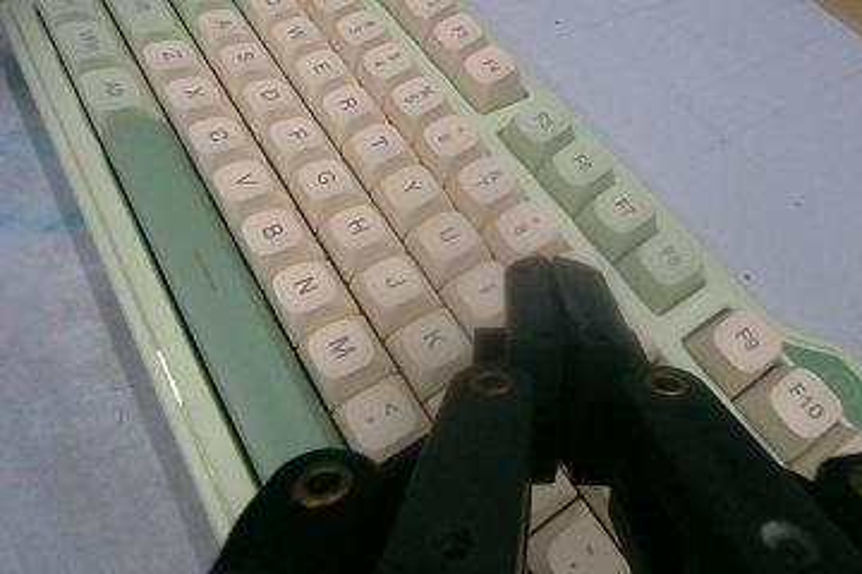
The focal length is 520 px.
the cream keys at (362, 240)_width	1.6 cm
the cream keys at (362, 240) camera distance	13.5 cm
